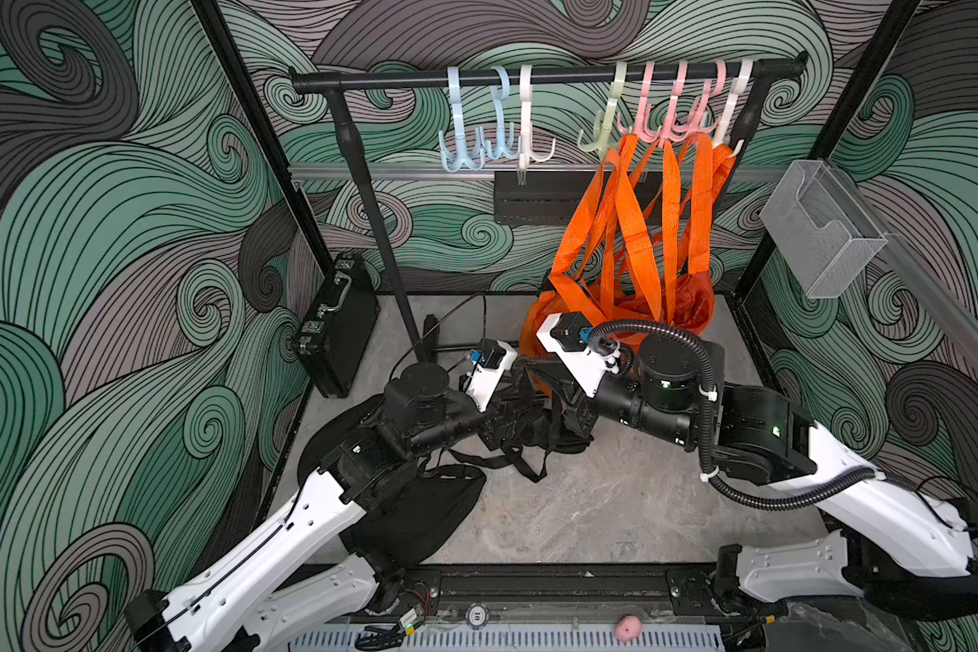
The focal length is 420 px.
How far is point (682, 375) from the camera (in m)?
0.35
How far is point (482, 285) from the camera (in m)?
1.26
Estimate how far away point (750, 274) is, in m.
1.21
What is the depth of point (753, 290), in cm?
123.5
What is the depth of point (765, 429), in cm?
37.3
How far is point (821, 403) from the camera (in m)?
0.96
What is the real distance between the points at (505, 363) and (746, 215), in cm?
87.9
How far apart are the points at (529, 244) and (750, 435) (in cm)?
86.8
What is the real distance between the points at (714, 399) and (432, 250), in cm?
98.8
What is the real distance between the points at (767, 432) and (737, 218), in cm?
88.7
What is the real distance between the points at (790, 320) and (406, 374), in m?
1.00
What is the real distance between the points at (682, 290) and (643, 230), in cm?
18.0
